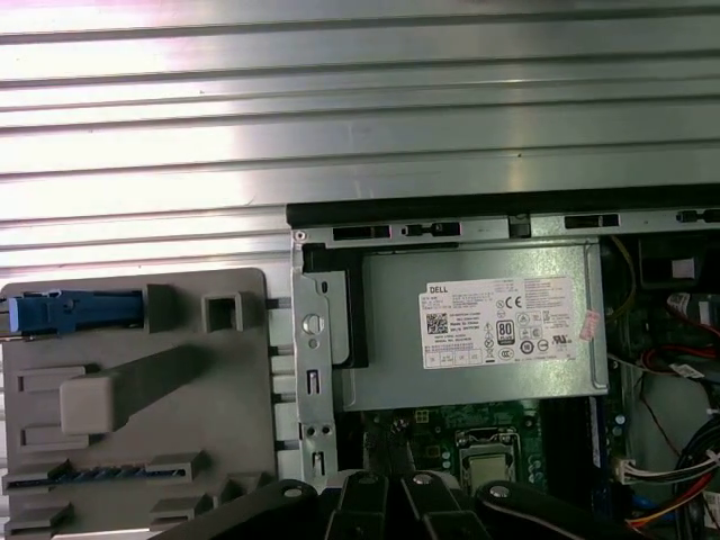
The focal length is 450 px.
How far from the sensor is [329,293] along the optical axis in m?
0.21

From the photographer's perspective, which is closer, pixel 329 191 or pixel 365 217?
pixel 365 217

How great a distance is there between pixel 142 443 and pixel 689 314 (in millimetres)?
425

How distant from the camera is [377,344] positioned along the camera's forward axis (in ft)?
0.72

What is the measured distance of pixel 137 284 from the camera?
0.37m

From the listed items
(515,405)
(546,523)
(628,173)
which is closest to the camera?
(546,523)

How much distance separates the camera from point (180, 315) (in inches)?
14.49

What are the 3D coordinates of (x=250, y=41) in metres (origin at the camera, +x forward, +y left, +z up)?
(0.380, 0.093, 0.202)

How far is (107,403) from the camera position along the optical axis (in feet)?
0.75

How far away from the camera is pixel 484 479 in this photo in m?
0.35

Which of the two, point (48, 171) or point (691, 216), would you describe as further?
point (48, 171)

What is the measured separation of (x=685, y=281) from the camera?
227 mm

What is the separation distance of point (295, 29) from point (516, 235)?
0.940ft

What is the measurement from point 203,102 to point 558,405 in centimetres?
38.9

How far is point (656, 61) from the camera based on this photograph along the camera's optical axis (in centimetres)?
38.7

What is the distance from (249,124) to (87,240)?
0.17 metres

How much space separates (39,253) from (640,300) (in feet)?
1.64

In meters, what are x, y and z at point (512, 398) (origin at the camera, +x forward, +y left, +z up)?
(0.221, -0.076, -0.061)

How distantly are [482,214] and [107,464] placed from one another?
1.161 ft

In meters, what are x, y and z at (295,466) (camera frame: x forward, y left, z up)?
(0.369, 0.052, -0.158)

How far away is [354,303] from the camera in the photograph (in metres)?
0.21

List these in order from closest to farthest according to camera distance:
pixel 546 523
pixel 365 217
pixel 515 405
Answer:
pixel 546 523 → pixel 365 217 → pixel 515 405

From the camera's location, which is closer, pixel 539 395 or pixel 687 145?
pixel 539 395
